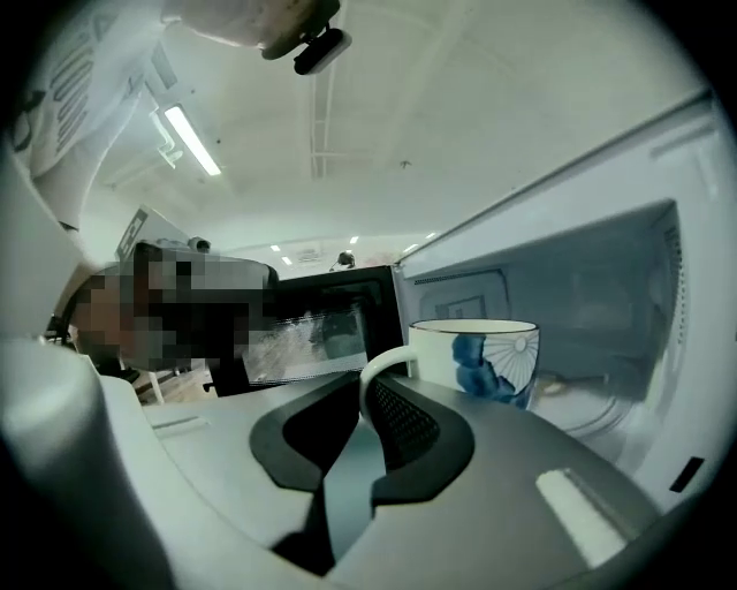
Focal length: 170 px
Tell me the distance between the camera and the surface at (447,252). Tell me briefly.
Roughly 0.165 meters.
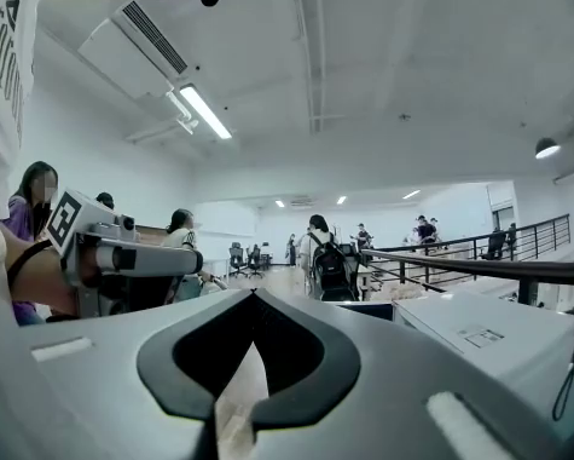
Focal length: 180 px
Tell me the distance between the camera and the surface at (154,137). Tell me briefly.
Roughly 2.036 meters.
